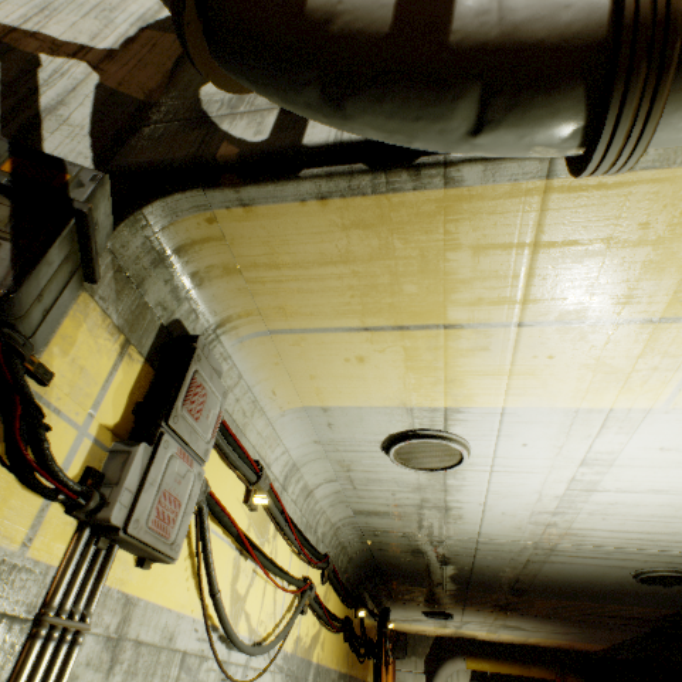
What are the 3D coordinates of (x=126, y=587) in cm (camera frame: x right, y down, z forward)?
(-113, 131, 234)

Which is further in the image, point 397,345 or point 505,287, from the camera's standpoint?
point 397,345

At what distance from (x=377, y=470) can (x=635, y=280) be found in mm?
3312

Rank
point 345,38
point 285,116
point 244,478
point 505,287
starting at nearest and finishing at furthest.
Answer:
point 345,38 → point 285,116 → point 505,287 → point 244,478

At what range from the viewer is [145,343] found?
259 cm

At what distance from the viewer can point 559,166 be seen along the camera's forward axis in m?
2.15

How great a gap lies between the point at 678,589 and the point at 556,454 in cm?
574

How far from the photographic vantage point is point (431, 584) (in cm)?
937

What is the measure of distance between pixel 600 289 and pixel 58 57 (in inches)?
141

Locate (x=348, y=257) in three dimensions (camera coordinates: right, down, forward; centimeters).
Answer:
(4, -49, 272)

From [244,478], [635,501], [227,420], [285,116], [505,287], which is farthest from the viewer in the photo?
[635,501]

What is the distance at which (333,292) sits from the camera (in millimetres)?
2961

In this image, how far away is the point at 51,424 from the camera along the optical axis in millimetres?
1939

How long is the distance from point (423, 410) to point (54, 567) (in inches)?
112

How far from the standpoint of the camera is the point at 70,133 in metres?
2.59

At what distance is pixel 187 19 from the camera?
1778mm

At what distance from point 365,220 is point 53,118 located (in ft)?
6.05

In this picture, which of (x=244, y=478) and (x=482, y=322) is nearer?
(x=482, y=322)

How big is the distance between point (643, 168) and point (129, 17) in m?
3.59

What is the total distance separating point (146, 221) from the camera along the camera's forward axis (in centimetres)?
248

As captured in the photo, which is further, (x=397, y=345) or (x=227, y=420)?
(x=227, y=420)

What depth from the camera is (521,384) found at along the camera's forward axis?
11.5 feet

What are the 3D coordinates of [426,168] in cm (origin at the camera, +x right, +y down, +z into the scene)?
(41, -83, 223)
